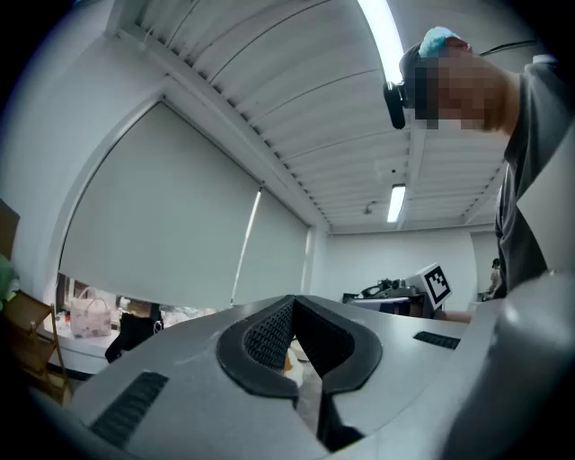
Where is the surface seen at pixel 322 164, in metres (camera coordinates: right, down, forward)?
(0.501, -0.974, 1.871)

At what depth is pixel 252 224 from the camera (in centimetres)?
180.7

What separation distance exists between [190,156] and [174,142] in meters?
0.225

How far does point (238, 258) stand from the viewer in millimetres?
1597

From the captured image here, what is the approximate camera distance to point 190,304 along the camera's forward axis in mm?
1057

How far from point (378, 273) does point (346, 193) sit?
6.551 ft

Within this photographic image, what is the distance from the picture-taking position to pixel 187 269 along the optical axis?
1.084 meters

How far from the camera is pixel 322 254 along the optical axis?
3289 mm

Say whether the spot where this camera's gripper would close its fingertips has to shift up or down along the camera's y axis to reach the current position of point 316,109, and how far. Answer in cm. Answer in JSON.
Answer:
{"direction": "up", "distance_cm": 134.5}

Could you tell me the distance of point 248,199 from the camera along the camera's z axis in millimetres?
1777

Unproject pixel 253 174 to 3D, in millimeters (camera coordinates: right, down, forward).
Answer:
(-508, -799, 1833)

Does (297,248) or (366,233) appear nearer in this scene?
(297,248)

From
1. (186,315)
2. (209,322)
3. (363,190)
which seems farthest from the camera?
(363,190)

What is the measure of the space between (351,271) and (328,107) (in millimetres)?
3211

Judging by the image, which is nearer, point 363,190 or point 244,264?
point 244,264

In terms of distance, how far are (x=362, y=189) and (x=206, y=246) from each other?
2.485 meters

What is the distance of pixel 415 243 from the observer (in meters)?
2.521

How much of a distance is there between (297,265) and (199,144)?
255.5 centimetres

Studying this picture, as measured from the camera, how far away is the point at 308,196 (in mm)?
2655

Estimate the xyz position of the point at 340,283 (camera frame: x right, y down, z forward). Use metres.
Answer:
(1.235, 1.298, 3.066)

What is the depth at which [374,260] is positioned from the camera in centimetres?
289.0

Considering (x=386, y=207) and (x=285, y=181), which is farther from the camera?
(x=386, y=207)

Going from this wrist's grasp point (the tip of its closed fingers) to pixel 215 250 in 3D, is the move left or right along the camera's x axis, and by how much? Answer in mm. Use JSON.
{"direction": "left", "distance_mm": 808}

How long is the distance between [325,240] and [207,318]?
11.892 feet

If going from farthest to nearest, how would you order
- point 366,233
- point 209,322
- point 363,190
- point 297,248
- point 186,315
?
point 366,233 > point 297,248 > point 363,190 > point 186,315 > point 209,322

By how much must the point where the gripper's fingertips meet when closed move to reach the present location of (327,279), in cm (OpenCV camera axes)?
(95.6, 120.2, 313.6)

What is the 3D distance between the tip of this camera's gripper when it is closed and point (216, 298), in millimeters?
1596
